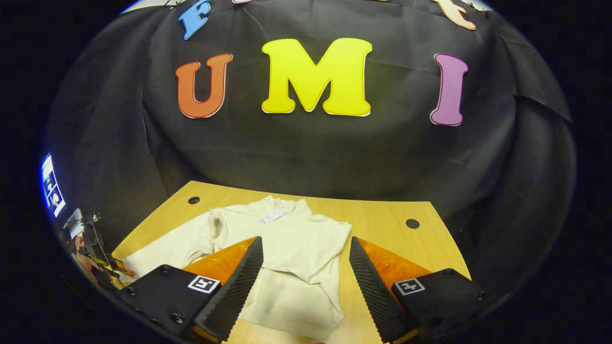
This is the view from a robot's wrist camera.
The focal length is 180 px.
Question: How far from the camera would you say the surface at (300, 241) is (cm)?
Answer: 47.1 centimeters

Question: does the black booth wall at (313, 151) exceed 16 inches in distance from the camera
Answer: Yes

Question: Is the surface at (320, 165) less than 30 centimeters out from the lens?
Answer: No

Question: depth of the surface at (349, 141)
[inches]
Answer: 24.1 inches

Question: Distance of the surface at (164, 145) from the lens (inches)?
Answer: 30.2 inches

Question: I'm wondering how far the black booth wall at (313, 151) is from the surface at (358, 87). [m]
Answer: 0.307 meters

